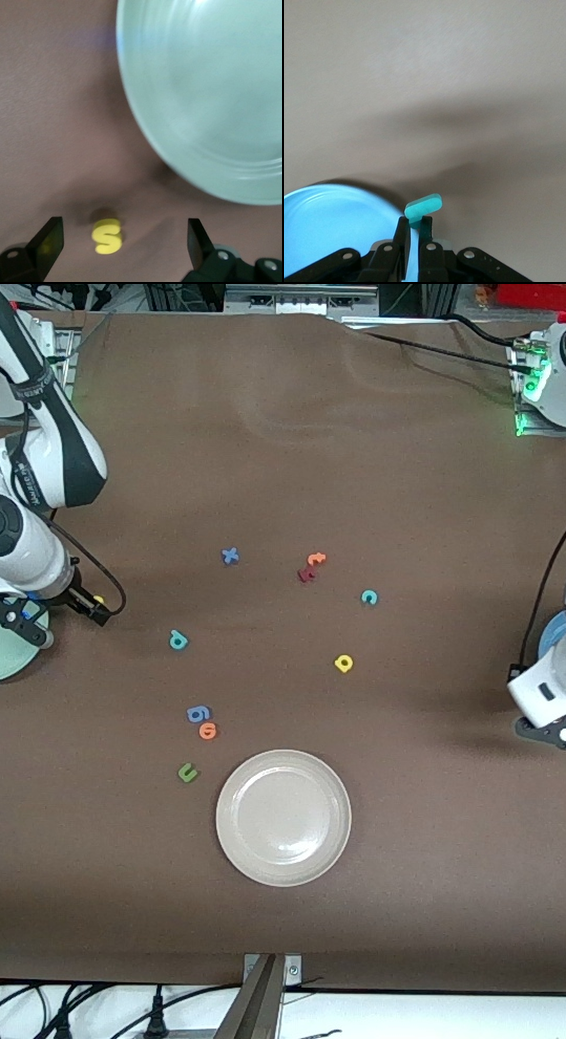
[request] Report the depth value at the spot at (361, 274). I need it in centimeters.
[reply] 9.0
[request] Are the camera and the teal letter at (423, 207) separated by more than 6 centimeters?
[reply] yes
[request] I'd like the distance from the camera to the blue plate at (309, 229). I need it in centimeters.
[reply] 27.1
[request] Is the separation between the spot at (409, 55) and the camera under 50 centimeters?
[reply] yes
